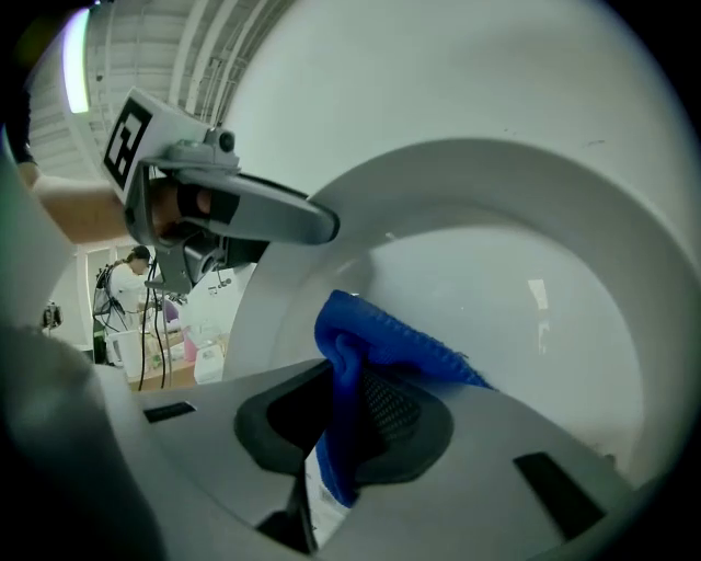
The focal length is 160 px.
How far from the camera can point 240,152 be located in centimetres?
48.3

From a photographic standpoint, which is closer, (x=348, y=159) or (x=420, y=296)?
(x=420, y=296)

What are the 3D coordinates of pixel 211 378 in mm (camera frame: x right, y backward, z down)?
(-482, -428, 342)

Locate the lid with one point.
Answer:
(526, 274)

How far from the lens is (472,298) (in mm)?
99

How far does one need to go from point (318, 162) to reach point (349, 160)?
2.44 inches

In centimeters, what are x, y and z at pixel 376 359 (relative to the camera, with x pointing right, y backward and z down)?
(1.7, -9.7, 4.9)

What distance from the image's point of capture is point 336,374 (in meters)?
0.10

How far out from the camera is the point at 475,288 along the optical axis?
0.10 meters

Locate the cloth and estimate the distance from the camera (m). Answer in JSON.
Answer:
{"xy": [366, 346], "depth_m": 0.100}

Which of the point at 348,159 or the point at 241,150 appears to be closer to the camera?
the point at 348,159

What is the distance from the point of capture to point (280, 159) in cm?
26.6

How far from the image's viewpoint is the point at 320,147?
0.19m

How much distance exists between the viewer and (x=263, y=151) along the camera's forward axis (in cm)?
32.4

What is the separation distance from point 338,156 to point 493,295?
211mm

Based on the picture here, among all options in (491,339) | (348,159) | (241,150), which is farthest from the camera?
(241,150)

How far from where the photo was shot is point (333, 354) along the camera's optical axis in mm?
102

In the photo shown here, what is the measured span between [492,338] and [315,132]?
316mm

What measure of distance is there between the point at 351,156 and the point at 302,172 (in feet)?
0.33
